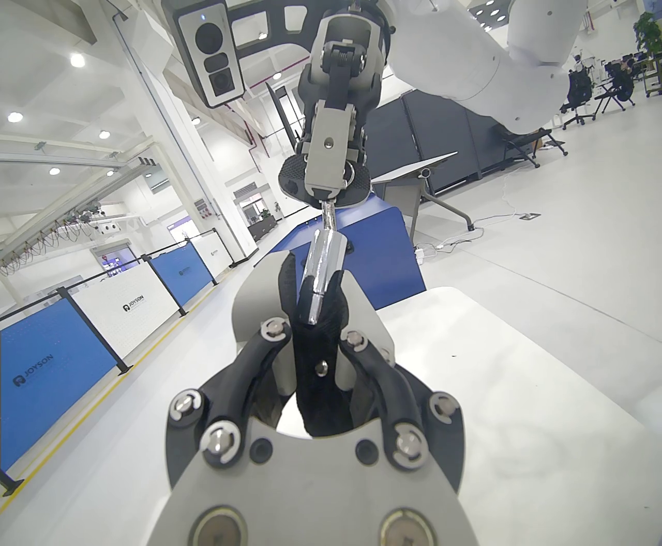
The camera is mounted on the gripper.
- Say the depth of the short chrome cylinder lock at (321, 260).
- Around 126 mm.
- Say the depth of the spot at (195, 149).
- Around 5055 mm.
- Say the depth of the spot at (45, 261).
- Around 4543 mm.
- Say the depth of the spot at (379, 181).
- Around 2587 mm.
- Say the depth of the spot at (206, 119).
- Around 5863 mm.
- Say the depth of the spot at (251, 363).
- Around 80 mm.
